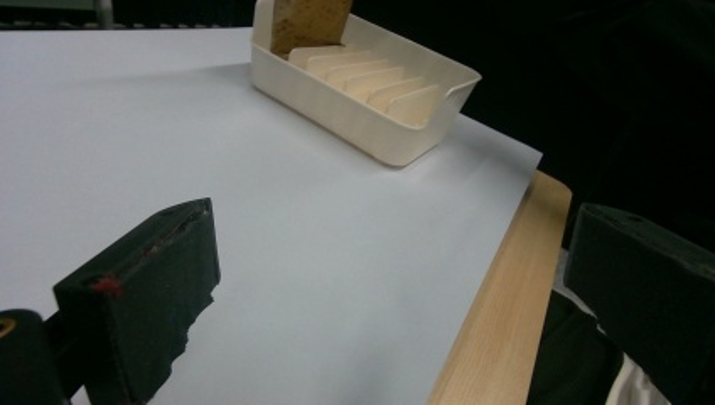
[request] What's the distance between the spot at pixel (407, 196) and the spot at pixel (327, 194)? (in cm)
[reply] 7.7
[request] Determine the additional camera distance of the spot at pixel (469, 120) over the spot at pixel (419, 51). (in cm)
[reply] 13.3
[request] If I'm looking through this camera, how far away is the spot at pixel (167, 73)? (in cm)
[reply] 39.0
